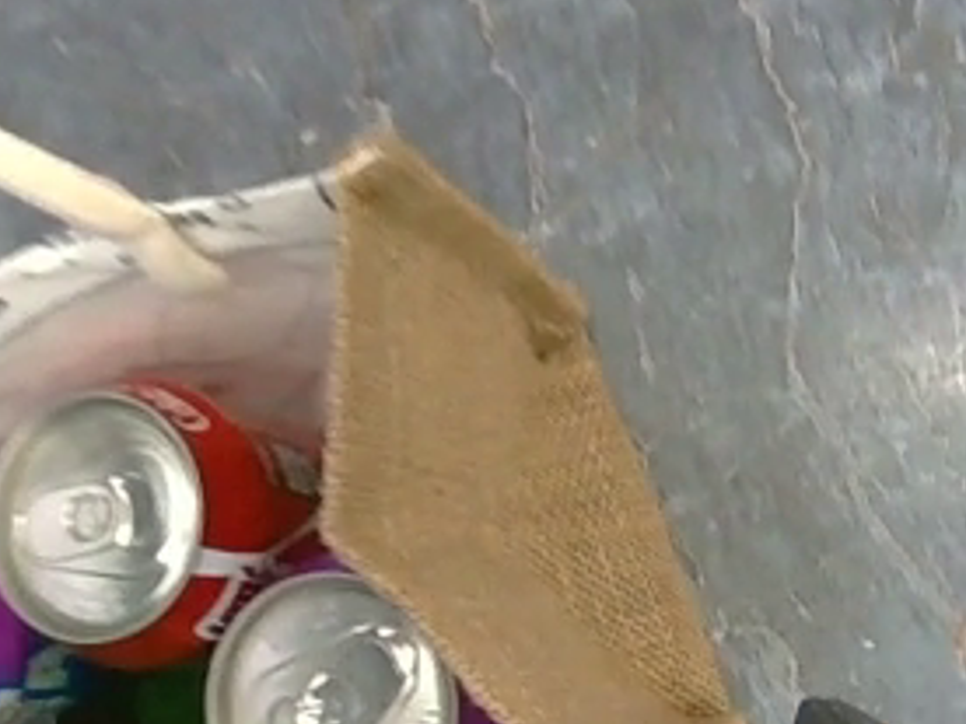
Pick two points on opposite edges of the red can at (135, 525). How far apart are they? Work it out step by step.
Real span ≈ 6.1 cm
Edges: (71, 646), (204, 396)
Span in pixels = √((204 - 71)² + (646 - 396)²) = 283 px
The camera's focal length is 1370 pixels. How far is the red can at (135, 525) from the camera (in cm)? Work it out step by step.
Distance = focal length × real span / span in pixels = 1370 × 6.1 / 283 = 29.5 cm
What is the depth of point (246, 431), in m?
0.303
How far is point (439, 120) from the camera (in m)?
0.393
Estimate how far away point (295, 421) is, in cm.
36.7
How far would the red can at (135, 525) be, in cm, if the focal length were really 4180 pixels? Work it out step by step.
Distance = focal length × real span / span in pixels = 4180 × 6.1 / 283 = 90.1 cm
